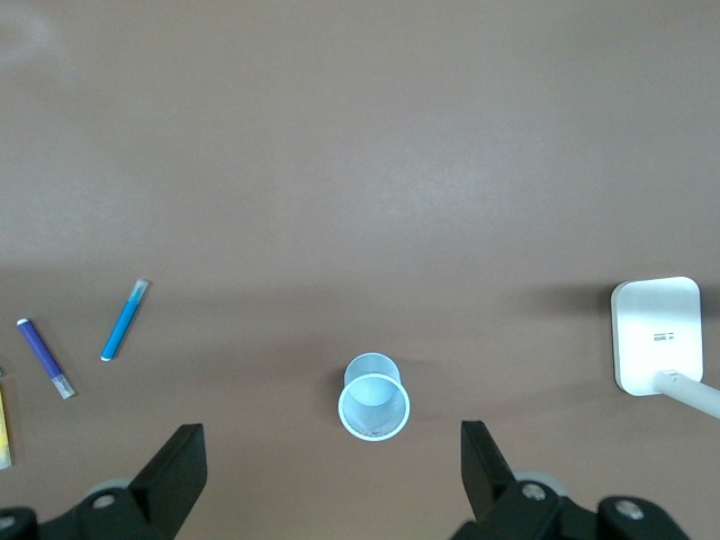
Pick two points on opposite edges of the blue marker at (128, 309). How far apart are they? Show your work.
Physical size ≈ 13.2 cm
Edges: (105, 360), (143, 280)
Apparent size = sqrt((143 - 105)^2 + (360 - 280)^2) = 89 px
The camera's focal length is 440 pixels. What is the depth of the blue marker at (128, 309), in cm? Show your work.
Depth = focal length * physical size / apparent size = 440 * 13.2 / 89 = 65.3 cm
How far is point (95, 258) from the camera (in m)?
0.632
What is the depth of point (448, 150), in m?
0.612
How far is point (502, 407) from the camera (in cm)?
64.6
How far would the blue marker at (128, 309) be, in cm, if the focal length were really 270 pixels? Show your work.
Depth = focal length * physical size / apparent size = 270 * 13.2 / 89 = 40.0 cm
